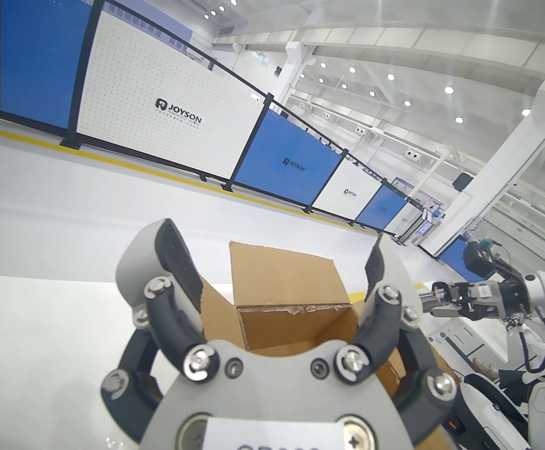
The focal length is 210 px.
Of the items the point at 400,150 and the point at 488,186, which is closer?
the point at 488,186

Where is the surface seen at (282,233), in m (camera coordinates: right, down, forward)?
(0.064, 0.096, 2.377)

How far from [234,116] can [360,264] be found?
2.430 meters

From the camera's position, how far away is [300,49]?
7495mm

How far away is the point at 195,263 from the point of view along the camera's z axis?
1336mm

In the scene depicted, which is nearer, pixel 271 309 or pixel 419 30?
pixel 271 309

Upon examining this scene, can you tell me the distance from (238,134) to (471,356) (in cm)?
353.7

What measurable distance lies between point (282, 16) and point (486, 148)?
349.69 inches

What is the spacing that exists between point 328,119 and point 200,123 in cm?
818.1

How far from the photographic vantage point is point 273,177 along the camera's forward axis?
2.738 meters

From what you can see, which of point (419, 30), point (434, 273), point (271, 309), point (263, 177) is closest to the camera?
point (271, 309)

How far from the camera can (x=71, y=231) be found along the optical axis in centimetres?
104.7

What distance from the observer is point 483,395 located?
3.808ft

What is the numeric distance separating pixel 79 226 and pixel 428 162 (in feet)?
30.450

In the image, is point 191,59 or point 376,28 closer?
point 191,59

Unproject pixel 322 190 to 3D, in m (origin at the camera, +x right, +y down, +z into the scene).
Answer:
(0.728, -0.557, 3.270)

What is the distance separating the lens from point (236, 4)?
7430 millimetres

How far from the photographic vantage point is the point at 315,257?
19.91 inches

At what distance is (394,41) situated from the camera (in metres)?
5.883

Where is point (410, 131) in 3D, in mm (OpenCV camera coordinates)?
(5132, -3636, 7651)

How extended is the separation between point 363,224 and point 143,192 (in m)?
4.189

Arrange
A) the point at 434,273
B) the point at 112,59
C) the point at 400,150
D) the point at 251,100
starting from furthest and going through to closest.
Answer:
the point at 400,150, the point at 434,273, the point at 251,100, the point at 112,59

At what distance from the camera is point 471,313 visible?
1.211ft
